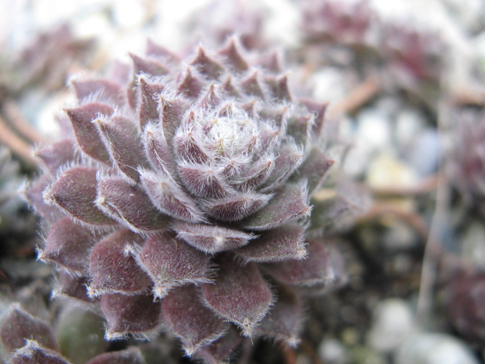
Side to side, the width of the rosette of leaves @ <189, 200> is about 3.5 cm.
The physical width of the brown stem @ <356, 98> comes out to 0.4 cm.
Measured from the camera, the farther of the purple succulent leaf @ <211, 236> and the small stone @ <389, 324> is the small stone.
